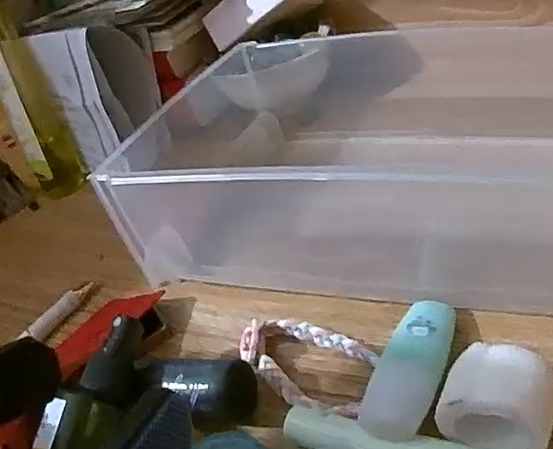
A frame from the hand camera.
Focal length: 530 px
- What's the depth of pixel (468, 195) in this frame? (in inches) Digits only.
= 7.0
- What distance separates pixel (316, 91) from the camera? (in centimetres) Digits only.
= 35.8
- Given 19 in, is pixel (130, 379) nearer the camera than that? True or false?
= True
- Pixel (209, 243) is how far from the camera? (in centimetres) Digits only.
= 26.1
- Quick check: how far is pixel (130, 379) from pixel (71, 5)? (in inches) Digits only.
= 13.9
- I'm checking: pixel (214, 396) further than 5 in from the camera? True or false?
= True
